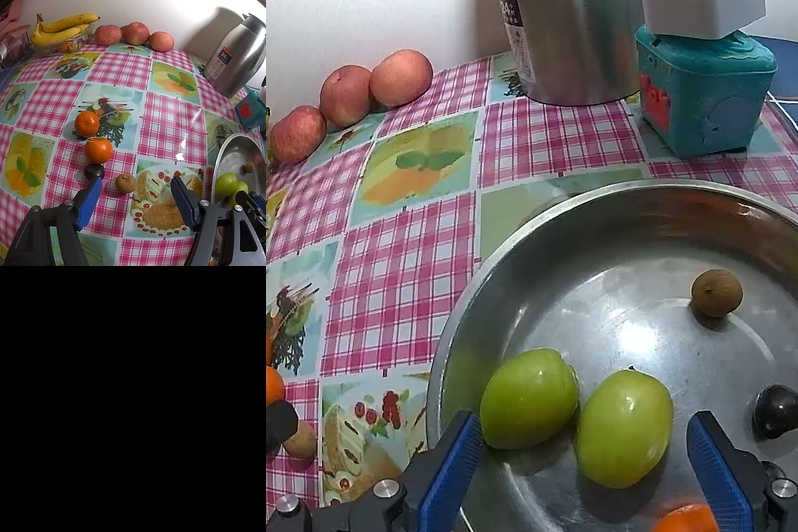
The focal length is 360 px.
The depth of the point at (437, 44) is 376 millimetres.
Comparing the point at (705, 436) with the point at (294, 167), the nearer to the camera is the point at (705, 436).
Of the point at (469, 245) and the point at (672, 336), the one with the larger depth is the point at (469, 245).
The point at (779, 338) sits 155 millimetres from the camera.
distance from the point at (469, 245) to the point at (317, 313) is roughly 132 millimetres
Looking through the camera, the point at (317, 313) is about 241 millimetres away.
